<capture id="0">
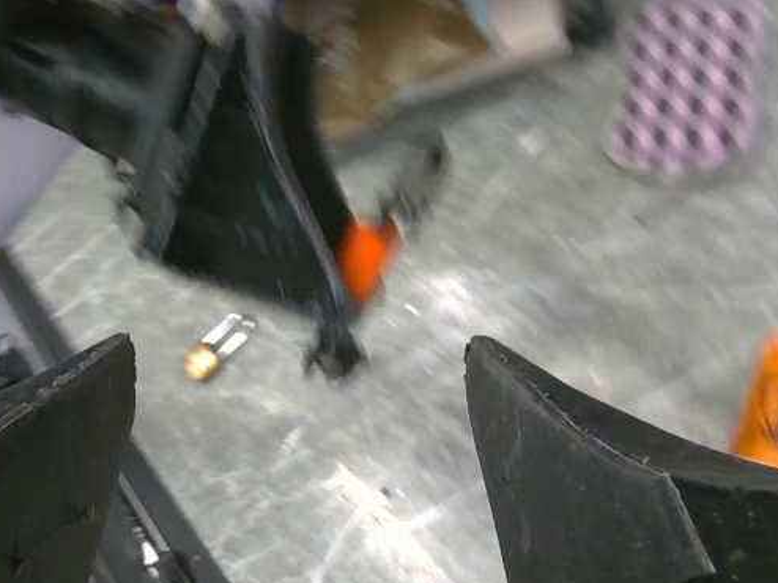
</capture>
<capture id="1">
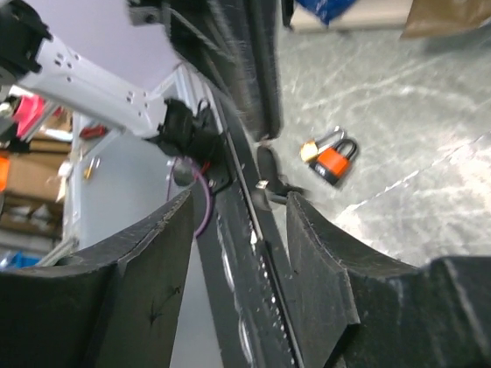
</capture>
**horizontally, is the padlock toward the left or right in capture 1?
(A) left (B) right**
(B) right

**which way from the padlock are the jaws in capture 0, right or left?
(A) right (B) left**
(A) right

